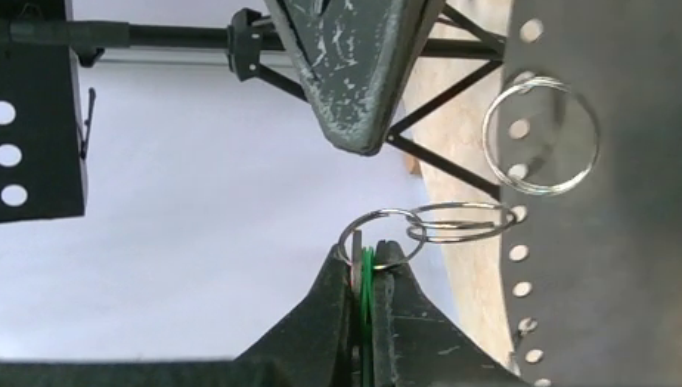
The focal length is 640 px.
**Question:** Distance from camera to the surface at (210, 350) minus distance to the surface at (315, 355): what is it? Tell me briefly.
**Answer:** 69.4 cm farther.

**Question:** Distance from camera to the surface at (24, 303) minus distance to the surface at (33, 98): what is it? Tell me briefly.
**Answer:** 17.8 cm farther.

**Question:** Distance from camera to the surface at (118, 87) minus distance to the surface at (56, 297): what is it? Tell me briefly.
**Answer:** 16.2 cm farther.

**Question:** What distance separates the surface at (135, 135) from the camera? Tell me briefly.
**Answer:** That's 90.3 cm.

